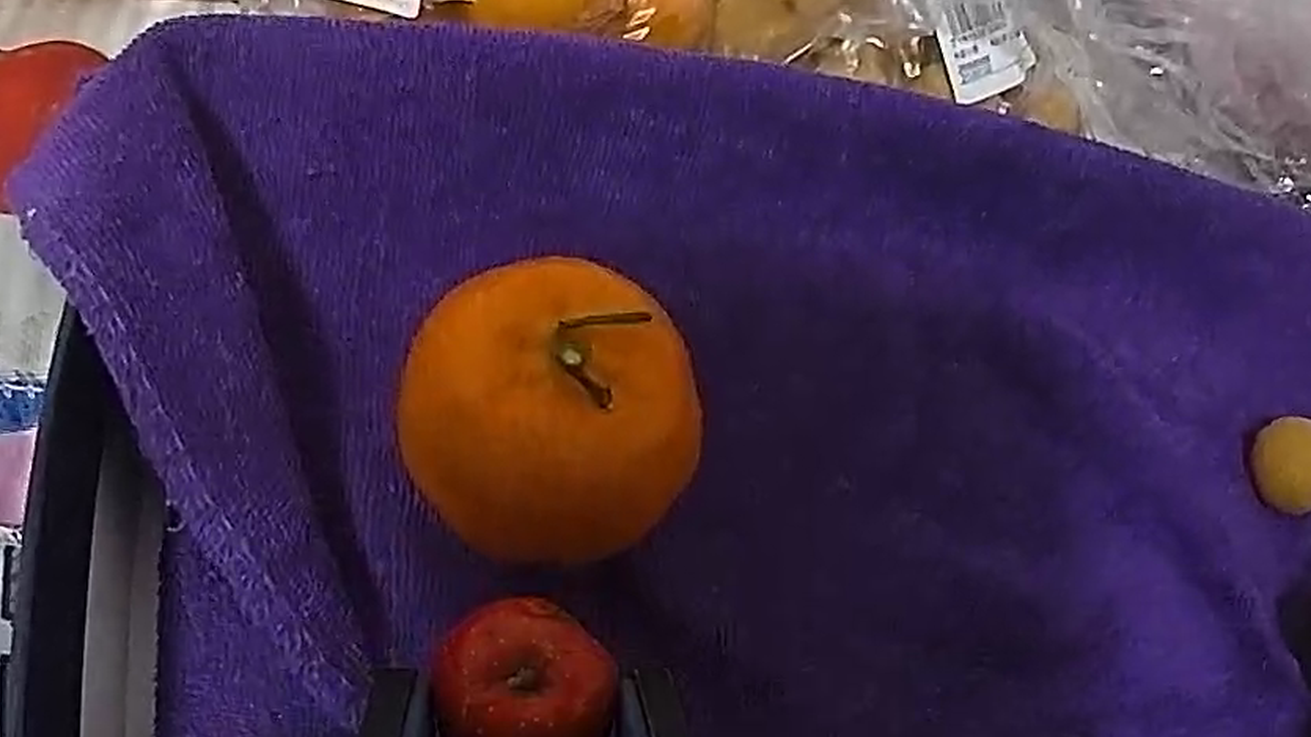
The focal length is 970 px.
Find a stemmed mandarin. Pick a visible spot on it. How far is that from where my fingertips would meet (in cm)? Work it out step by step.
Where the fingertips would meet: pixel (519, 708), depth ≈ 13.1 cm
Stemmed mandarin: pixel (550, 410), depth ≈ 12.1 cm
Forward = object depth - fingertip depth = 12.1 - 13.1 = -1.0 cm
Right of the fingertips ≈ 0.4 cm
Down from the fingertips ≈ -4.0 cm
Total distance = sqrt(forward^2 + right^2 + down^2) = sqrt((-1.0)^2 + 0.4^2 + (-4.0)^2) = 4.1 cm
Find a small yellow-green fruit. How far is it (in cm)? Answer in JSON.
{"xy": [1297, 465], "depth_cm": 17.7}
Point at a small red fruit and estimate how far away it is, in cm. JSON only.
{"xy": [527, 689], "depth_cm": 11.5}
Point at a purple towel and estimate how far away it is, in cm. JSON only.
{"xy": [932, 340], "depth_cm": 18.4}
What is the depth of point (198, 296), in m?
0.13
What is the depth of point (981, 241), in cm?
18.8
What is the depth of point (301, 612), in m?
0.12
